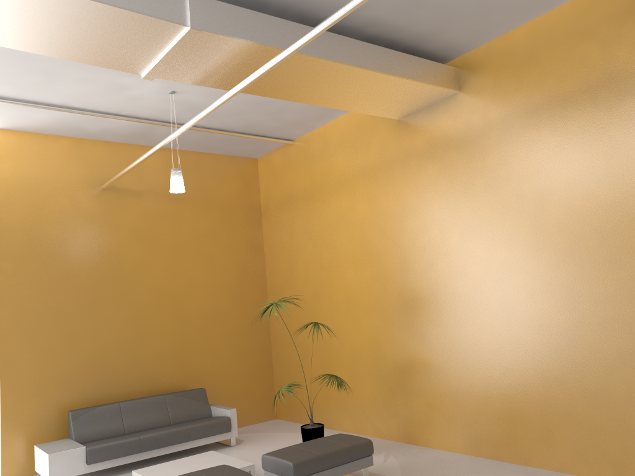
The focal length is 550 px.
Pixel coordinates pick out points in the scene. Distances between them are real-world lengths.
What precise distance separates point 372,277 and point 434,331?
1.22 m

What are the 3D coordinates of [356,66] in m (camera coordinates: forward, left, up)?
(5.32, -0.37, 1.66)

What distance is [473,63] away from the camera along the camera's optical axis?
617 cm

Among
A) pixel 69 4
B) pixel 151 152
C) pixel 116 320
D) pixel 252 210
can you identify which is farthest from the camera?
pixel 252 210

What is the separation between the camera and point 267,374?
30.3 feet

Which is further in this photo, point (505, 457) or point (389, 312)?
point (389, 312)

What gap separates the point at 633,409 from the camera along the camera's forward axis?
15.8 feet

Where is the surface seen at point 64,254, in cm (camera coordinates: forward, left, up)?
(755, 348, -23)

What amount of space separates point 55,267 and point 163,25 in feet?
14.8

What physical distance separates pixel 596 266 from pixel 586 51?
2.02 meters

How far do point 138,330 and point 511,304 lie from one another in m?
5.20

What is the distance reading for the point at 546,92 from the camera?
549 cm

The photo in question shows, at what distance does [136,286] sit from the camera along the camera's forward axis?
8.10 meters

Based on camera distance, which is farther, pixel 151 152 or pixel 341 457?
pixel 151 152

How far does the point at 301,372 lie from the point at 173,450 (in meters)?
2.36

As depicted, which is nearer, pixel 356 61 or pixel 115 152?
pixel 356 61

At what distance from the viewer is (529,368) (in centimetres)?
560

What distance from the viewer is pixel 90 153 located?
7.98 metres

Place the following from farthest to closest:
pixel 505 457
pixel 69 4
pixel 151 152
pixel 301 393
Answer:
pixel 301 393
pixel 151 152
pixel 505 457
pixel 69 4

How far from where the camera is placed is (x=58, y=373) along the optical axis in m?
7.29

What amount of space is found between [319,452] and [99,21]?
417cm

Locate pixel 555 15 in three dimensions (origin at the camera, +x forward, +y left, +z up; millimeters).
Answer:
(5420, -2344, 2197)

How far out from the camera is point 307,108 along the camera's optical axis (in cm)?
755
